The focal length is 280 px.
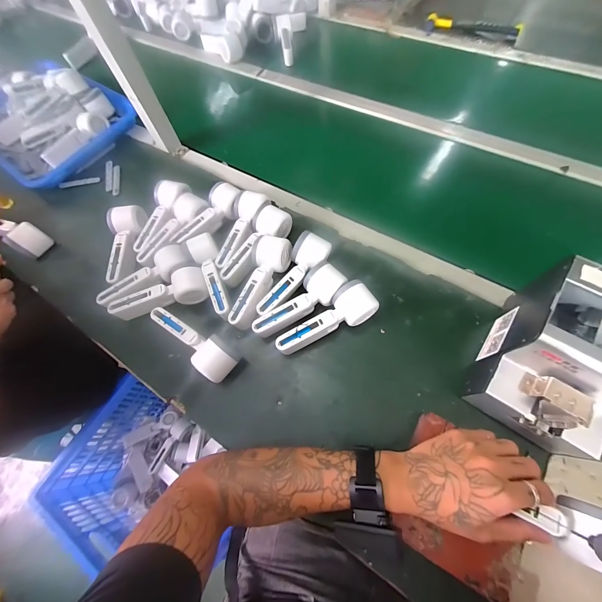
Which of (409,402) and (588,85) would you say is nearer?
(409,402)

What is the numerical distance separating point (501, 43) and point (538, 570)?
1.092m

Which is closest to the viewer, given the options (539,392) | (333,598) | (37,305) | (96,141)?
(539,392)

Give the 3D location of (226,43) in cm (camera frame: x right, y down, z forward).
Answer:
(-19.6, -67.9, 74.8)

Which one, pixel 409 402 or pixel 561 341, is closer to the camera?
pixel 561 341

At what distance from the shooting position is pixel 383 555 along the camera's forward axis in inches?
13.48

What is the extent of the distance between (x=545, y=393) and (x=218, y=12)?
119.3 centimetres

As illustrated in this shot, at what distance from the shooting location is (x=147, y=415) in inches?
37.00

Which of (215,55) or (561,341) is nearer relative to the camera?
(561,341)

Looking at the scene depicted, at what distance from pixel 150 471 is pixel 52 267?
624mm

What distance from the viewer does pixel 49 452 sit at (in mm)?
729

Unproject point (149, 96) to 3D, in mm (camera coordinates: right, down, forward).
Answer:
(-307, -414, 574)

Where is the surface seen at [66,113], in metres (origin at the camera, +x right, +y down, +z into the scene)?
(-0.553, -0.442, 0.669)

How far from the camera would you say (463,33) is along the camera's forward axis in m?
0.776

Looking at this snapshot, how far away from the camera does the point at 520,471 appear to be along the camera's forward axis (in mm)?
279

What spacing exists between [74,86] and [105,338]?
0.654 metres

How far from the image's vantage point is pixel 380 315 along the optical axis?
0.471 metres

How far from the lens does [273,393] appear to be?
437 mm

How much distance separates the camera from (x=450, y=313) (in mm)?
448

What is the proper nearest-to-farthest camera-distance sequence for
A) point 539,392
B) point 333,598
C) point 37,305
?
point 539,392 → point 333,598 → point 37,305

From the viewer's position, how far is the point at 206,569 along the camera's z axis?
27.2 centimetres

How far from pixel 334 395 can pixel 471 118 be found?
928 mm

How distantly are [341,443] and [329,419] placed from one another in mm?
35
